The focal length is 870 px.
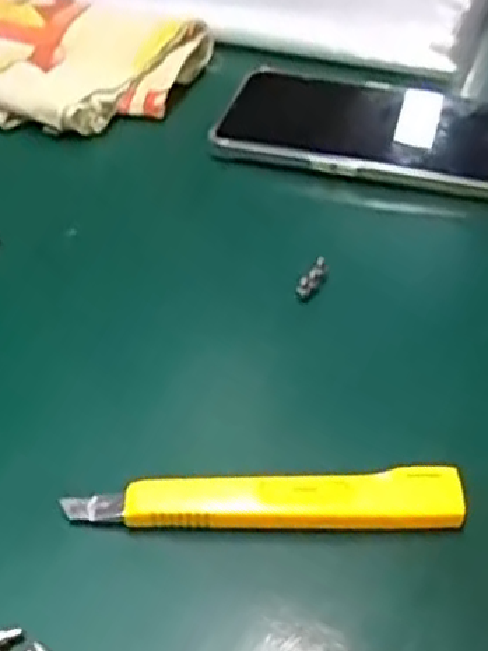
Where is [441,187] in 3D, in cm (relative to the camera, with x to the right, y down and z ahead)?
(9.5, -6.4, 43.2)

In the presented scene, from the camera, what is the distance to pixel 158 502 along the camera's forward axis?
288mm

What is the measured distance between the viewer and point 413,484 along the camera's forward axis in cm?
29.2

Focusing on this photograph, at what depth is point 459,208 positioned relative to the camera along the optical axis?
1.418 ft

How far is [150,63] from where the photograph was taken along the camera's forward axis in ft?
1.662

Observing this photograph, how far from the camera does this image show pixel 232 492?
288 mm

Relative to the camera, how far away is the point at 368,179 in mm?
445

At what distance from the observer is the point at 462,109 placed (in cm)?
47.4

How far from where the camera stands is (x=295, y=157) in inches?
17.70

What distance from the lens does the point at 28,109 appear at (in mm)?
483

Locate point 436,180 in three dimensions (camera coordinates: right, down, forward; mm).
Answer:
(93, -67, 431)
